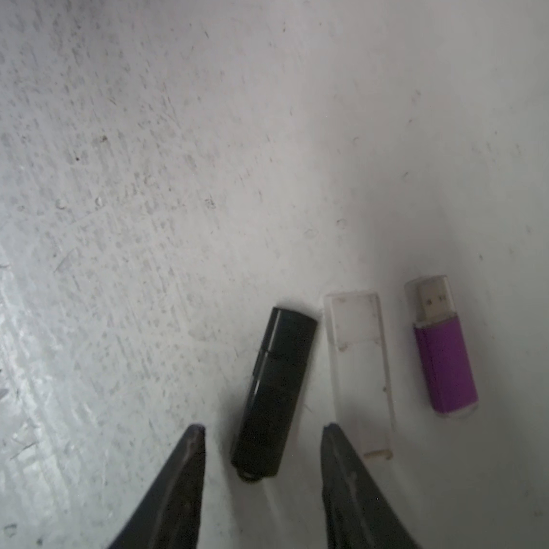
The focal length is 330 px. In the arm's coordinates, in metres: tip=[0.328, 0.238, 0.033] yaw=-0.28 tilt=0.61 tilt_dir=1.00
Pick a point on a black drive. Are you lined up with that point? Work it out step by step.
Black drive: at (274, 392)
Where the gripper would land, going straight down: (257, 427)
Gap right in the image ≈ 0.005 m
Gap up in the image ≈ 0.010 m
Image right, in the arm's axes = (cos(yaw), sin(yaw)) = (cos(-0.28), sin(-0.28)) = (0.961, -0.276)
Image up, in the arm's axes = (-sin(yaw), cos(yaw)) = (0.276, 0.961)
Move = gap right × image right + gap up × image up = 0.005 × (0.961, -0.276) + 0.010 × (0.276, 0.961) = (0.008, 0.008) m
New position = tip + move = (0.328, 0.238) + (0.008, 0.008) = (0.336, 0.246) m
Distance to move = √(0.008² + 0.008²) = 0.011 m
Lined up (within 0.02 m)? 0.011 < 0.02, so yes
